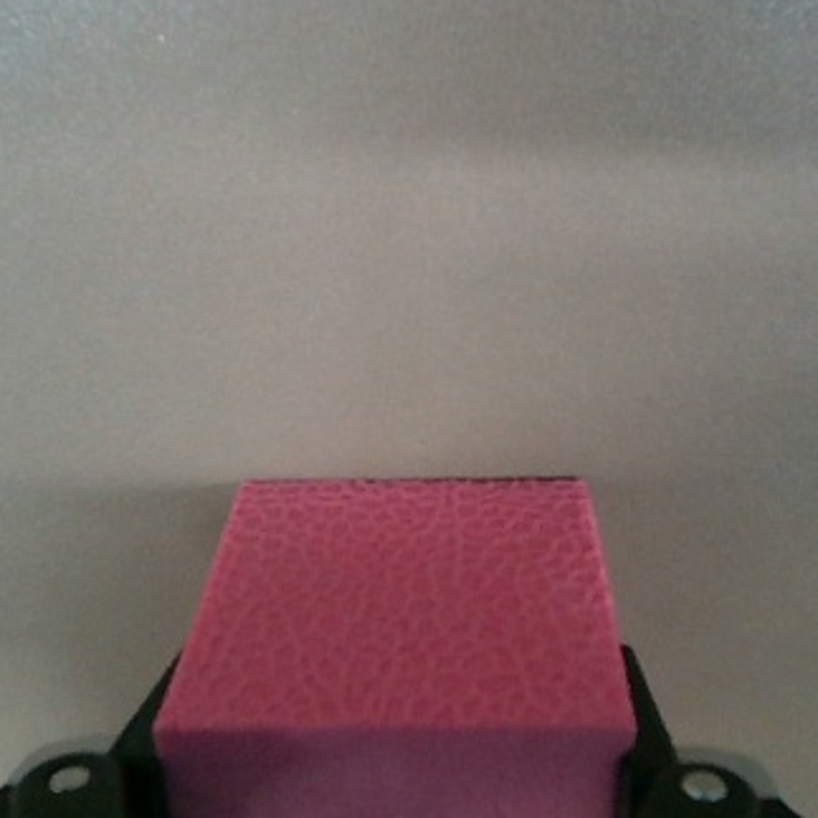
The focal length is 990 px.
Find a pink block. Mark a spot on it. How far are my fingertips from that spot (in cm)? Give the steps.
Where the fingertips would meet: at (409, 718), depth ≈ 16.4 cm
Pink block: at (393, 730), depth ≈ 12.2 cm
Forward = object depth − fingertip depth = 12.2 − 16.4 = -4.2 cm
Right of the fingertips ≈ 0.1 cm
Down from the fingertips ≈ -1.5 cm
Total distance = √(forward² + right² + down²) = √((-4.2)² + 0.1² + (-1.5)²) = 4.5 cm
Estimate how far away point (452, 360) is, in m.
0.164
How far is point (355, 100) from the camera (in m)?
0.147
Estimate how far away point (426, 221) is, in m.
0.155
